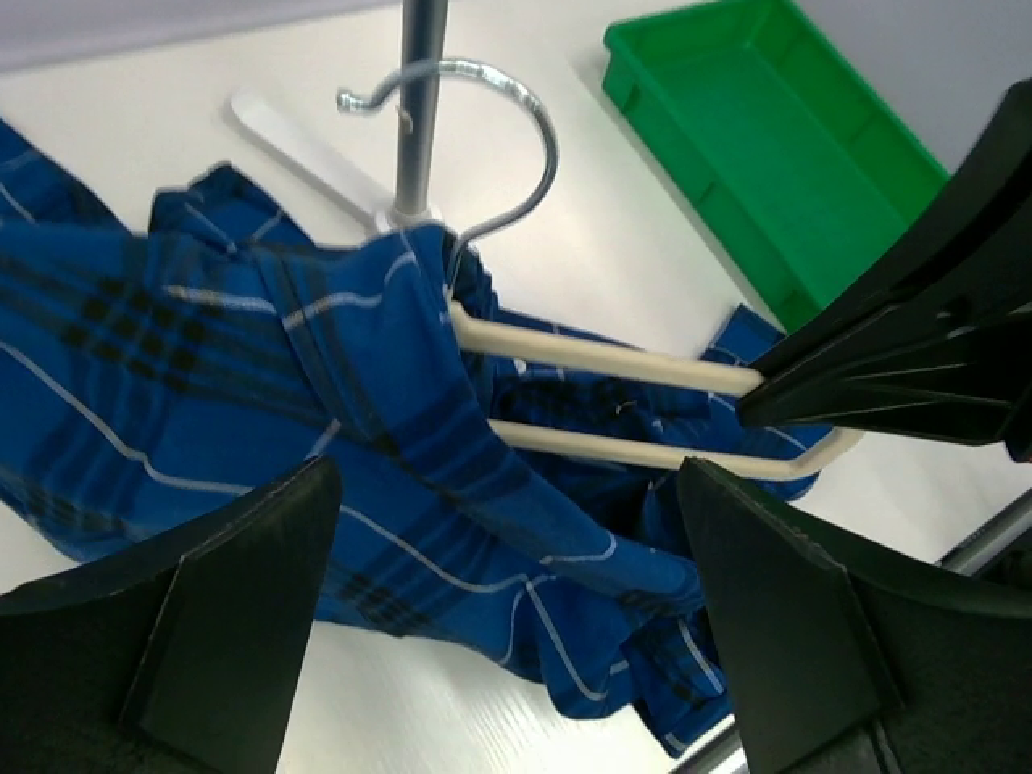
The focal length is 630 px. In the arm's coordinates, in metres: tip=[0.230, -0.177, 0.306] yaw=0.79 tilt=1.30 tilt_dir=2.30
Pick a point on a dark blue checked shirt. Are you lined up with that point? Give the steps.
Dark blue checked shirt: pixel (471, 544)
Spot straight below the gripper: (449, 561)
Offset right in the picture: about 0.009 m
Offset up in the picture: about 0.006 m
Picture right, in the arm's axes = (cos(yaw), sin(yaw)) = (cos(0.79), sin(0.79)) = (0.704, 0.710)
Picture up, in the arm's axes = (-sin(yaw), cos(yaw)) = (-0.710, 0.704)
Move = offset right * picture right + offset up * picture up = 0.009 * (0.704, 0.710) + 0.006 * (-0.710, 0.704) = (0.002, 0.011) m
New position = tip + move = (0.230, -0.177) + (0.002, 0.011) = (0.232, -0.166) m
Distance to move = sqrt(0.002^2 + 0.011^2) = 0.011 m
Lined up (within 0.02 m)? 0.011 < 0.02, so yes
